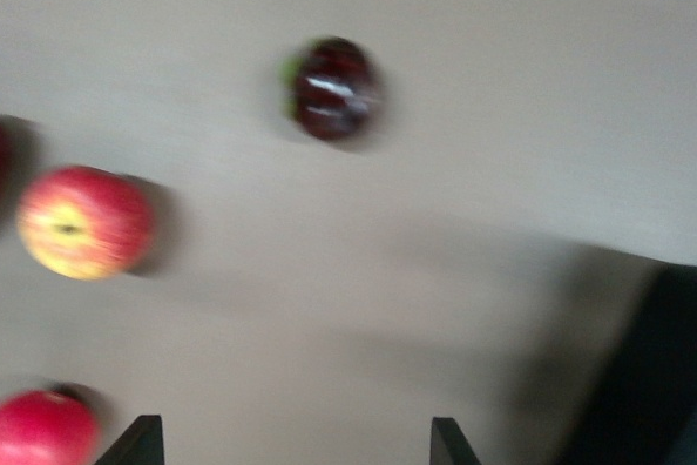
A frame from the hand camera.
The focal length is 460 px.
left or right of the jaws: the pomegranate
left
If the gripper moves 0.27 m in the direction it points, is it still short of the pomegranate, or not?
no
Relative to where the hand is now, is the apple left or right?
left
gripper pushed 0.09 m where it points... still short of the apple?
yes
